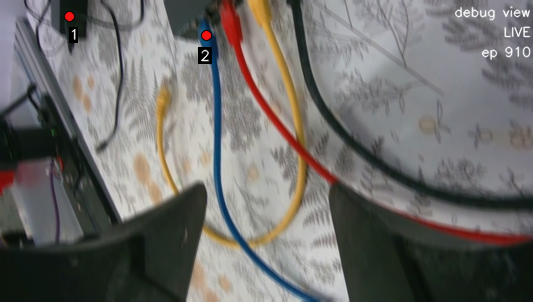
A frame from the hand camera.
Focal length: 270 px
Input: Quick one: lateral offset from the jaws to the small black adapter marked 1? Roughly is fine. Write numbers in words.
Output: Eleven inches to the left.
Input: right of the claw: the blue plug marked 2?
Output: No.
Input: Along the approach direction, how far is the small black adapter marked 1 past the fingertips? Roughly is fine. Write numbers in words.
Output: Twelve inches.
